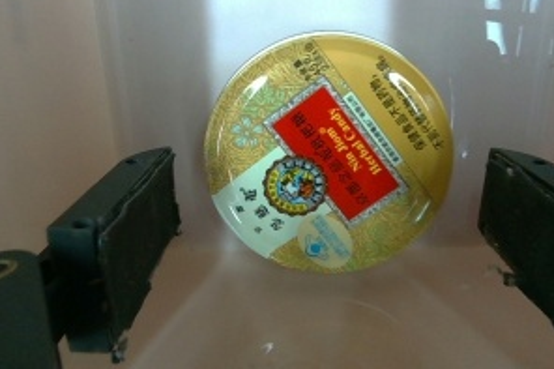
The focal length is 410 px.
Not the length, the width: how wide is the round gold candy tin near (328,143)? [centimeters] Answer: 6.9 centimeters.
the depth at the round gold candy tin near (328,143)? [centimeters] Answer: 11.1 centimeters.
